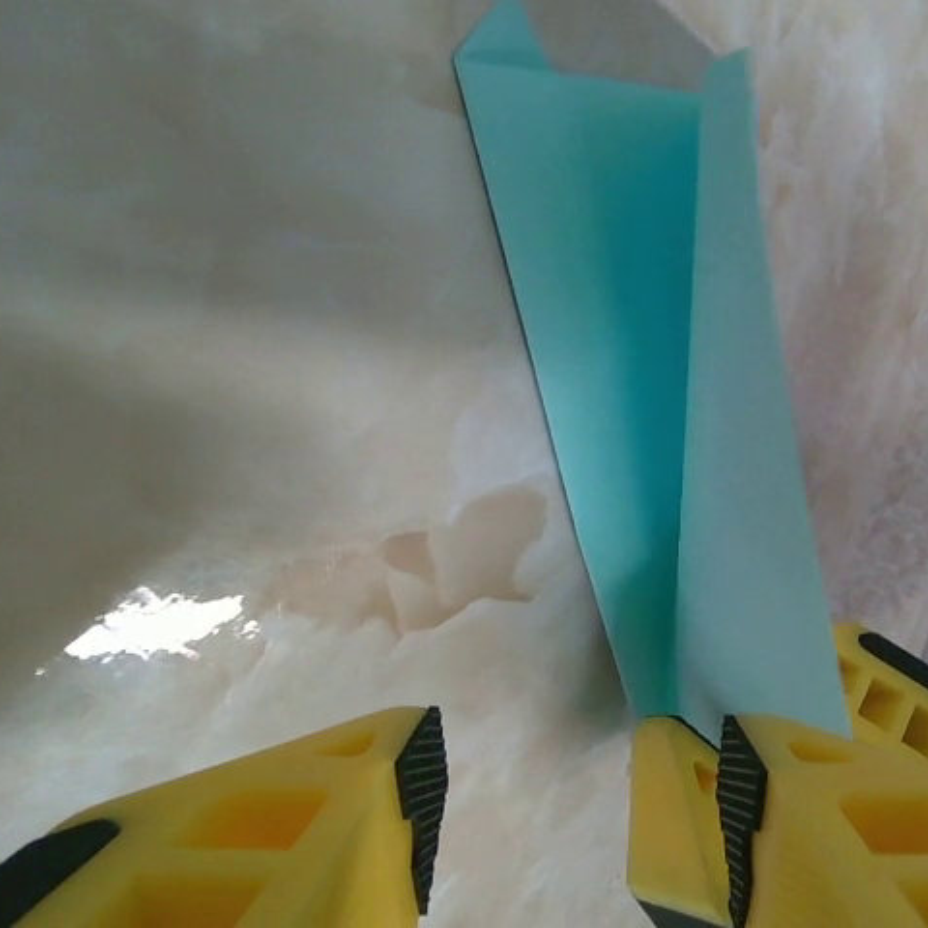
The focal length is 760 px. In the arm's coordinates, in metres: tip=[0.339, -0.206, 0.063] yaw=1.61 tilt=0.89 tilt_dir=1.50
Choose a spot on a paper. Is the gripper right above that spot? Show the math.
Paper: pixel (621, 184)
Where the gripper would land: (347, 588)
Gap right in the picture ≈ 0.065 m
Gap up in the picture ≈ 0.052 m
Picture right, in the arm's axes = (cos(yaw), sin(yaw)) = (cos(1.61), sin(1.61)) = (-0.039, 0.999)
Picture up, in the arm's axes = (-sin(yaw), cos(yaw)) = (-0.999, -0.039)
Move = gap right × picture right + gap up × picture up = 0.065 × (-0.039, 0.999) + 0.052 × (-0.999, -0.039) = (-0.054, 0.063) m
Goal = tip + move = (0.339, -0.206) + (-0.054, 0.063) = (0.285, -0.143) m
Distance to move = √((-0.054)² + 0.063²) = 0.083 m
Lined up (within 0.02 m)? 0.083 ≥ 0.02, so no
